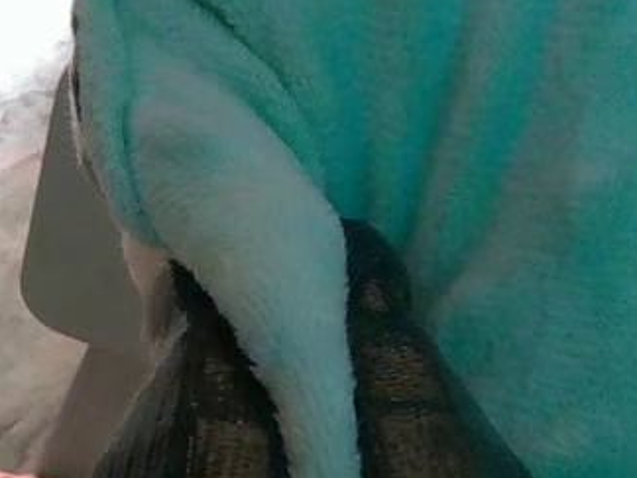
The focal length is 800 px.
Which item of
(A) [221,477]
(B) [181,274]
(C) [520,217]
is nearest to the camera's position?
(A) [221,477]

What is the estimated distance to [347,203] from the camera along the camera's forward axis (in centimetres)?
9.8

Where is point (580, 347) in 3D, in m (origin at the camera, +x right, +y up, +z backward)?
(0.029, -0.012, -0.094)

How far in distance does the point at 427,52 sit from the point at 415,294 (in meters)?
0.029

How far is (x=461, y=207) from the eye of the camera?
9.9 cm

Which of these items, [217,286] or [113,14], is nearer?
[217,286]

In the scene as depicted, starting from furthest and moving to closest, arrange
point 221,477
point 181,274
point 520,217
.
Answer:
point 520,217
point 181,274
point 221,477

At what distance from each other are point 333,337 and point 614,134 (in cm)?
4.9

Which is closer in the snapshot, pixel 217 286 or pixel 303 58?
pixel 217 286

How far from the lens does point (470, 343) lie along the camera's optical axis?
95mm

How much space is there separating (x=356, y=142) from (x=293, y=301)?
0.118 feet

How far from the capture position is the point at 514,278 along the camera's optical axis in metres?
0.096

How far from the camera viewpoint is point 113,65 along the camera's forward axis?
0.087 meters

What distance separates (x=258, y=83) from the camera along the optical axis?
9.0cm

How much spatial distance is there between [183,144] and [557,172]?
0.045m

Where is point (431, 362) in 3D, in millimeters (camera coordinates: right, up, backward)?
(9, -11, -69)

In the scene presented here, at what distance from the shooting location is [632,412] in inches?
3.66

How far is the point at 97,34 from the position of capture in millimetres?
89

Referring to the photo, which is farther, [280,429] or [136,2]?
[136,2]

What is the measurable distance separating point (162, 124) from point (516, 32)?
45mm

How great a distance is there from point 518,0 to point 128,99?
4.9 cm

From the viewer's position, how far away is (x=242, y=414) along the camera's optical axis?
6.1 centimetres

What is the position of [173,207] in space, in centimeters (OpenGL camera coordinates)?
(-1.4, 0.3, -7.7)
